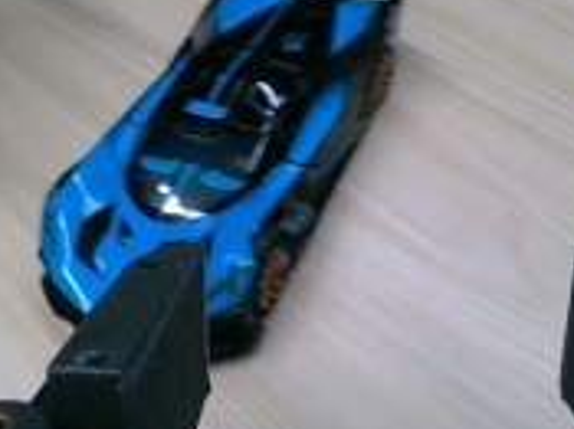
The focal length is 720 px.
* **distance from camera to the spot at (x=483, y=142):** 9.1 in.
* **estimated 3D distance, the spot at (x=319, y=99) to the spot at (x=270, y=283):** 2.3 in.
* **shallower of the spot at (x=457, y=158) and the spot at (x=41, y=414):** The spot at (x=41, y=414).
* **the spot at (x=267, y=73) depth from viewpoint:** 8.6 in.
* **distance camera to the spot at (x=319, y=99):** 8.3 in.
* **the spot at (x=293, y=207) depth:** 7.6 in.
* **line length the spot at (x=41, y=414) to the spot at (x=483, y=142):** 7.5 in.
